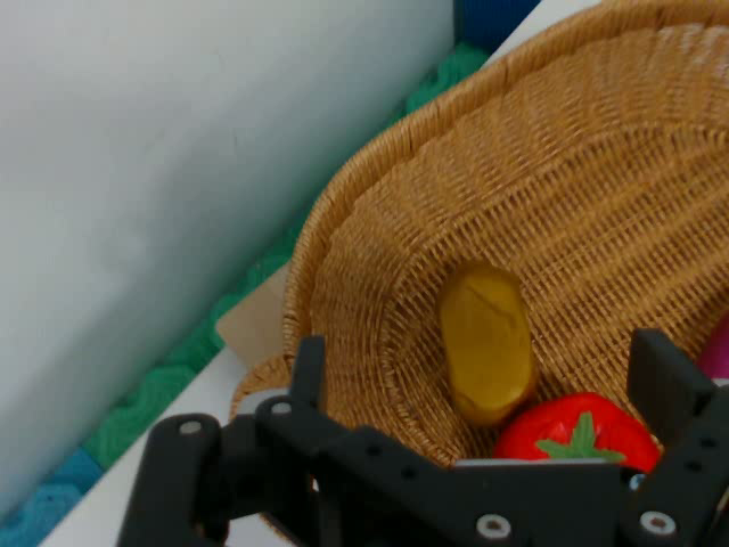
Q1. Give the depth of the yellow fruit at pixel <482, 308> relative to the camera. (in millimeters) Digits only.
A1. 373

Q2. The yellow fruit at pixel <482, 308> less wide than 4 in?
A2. Yes.

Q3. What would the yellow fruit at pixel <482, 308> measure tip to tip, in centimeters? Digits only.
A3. 8.7

